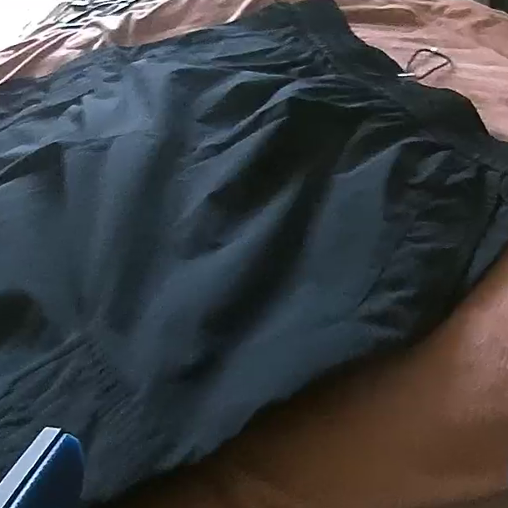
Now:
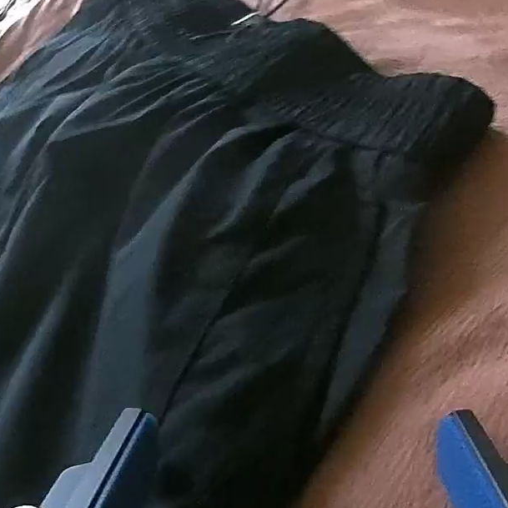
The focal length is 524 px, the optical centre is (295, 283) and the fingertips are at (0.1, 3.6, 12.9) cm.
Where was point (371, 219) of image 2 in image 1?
[493, 203]
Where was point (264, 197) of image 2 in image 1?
[438, 175]
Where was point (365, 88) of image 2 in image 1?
[490, 142]
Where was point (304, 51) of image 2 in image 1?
[454, 108]
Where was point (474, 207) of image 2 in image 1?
out of view
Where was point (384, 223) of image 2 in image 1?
[500, 206]
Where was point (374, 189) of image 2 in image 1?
[497, 190]
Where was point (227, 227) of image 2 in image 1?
[418, 181]
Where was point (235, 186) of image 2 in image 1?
[421, 164]
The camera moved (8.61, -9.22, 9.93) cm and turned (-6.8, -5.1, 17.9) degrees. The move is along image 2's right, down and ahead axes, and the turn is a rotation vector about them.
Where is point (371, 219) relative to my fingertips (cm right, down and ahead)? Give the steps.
Match in image 1: (493, 203)
Lens distortion: too large to triangulate
Depth: about 15.9 cm
Right of the camera = (x - centre x) * depth / focal length = (371 - 295) * 15.9 / 524 = 2.3 cm
Down from the camera = (y - centre y) * depth / focal length = (219 - 283) * 15.9 / 524 = -1.9 cm
Offset = (right, down, depth) - fingertips = (2.3, -1.9, 15.9) - (0.1, 3.6, 12.9) = (2.2, -5.5, 3.0) cm
Is that point where the fingertips would close? no
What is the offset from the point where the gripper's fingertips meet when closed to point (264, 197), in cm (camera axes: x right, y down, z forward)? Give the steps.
Match in image 1: (438, 175)
Lens distortion: small
With the camera's turn undone = (438, 175) rotated by (6.8, 5.1, -17.9) degrees = (442, 56)
Shift in x = 442 - 264 = 178 px
Pixels from centre = 442 - 295 = 147 px
Depth = (focal length * move right - pixels from centre * move ahead) / shift = (524 * 8.61 - 147 * 9.93) / 178 = (4511.64 - 1459.71) / 178 = 3051.93 / 178 = 17.1 cm
Right of the camera = (x - centre x) * depth / focal length = (264 - 295) * 17.1 / 524 = -1.0 cm
Down from the camera = (y - centre y) * depth / focal length = (197 - 283) * 17.1 / 524 = -2.8 cm
Offset = (right, down, depth) - fingertips = (-1.0, -2.8, 17.1) - (0.1, 3.6, 12.9) = (-1.1, -6.4, 4.2) cm
Is that point where the fingertips would close? no
